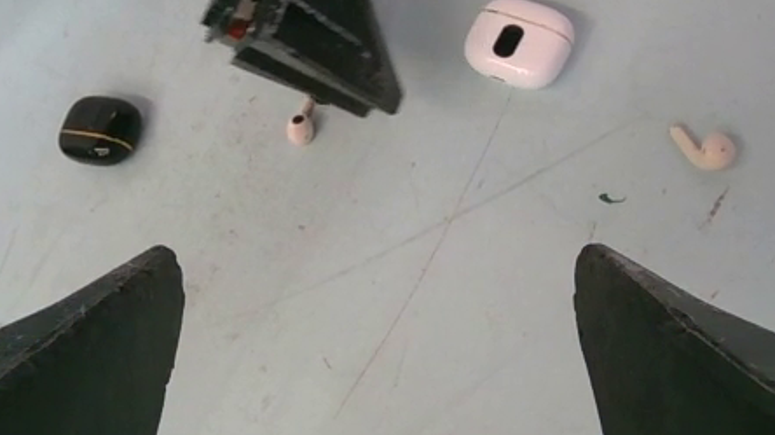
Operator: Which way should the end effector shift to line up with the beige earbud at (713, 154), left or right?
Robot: Right
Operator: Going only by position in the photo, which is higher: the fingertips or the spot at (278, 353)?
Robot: The fingertips
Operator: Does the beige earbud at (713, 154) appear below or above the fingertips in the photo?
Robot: Above
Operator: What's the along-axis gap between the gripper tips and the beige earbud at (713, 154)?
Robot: 5.6 inches
